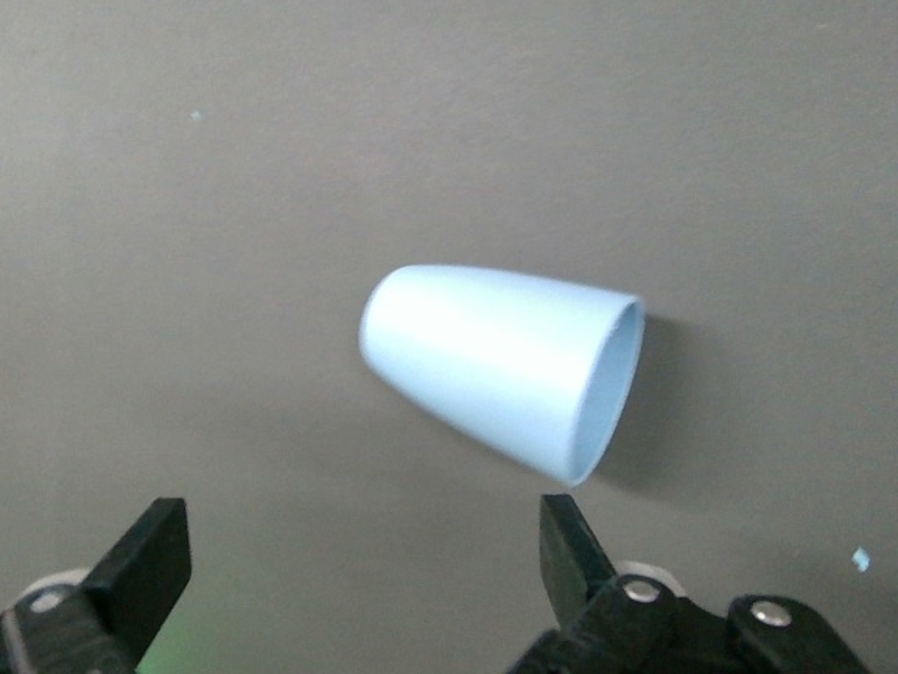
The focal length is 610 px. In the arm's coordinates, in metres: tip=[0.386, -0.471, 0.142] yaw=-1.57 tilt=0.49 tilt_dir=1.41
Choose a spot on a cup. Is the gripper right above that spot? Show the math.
Cup: pixel (503, 368)
Going straight down, the gripper lands at: (523, 430)
Gap right in the picture ≈ 0.014 m, after correcting for the viewing angle (in raw pixels, the point is left of the landing spot)
Gap up in the picture ≈ 0.038 m
Picture right, in the arm's axes = (cos(yaw), sin(yaw)) = (cos(-1.57), sin(-1.57)) = (0.001, -1.000)
Picture up, in the arm's axes = (-sin(yaw), cos(yaw)) = (1.000, 0.001)
Move = gap right × picture right + gap up × picture up = 0.014 × (0.001, -1.000) + 0.038 × (1.000, 0.001) = (0.038, -0.014) m
New position = tip + move = (0.386, -0.471) + (0.038, -0.014) = (0.424, -0.485) m
Distance to move = √(0.038² + (-0.014)²) = 0.040 m
Lined up (within 0.02 m)? 0.040 ≥ 0.02, so no
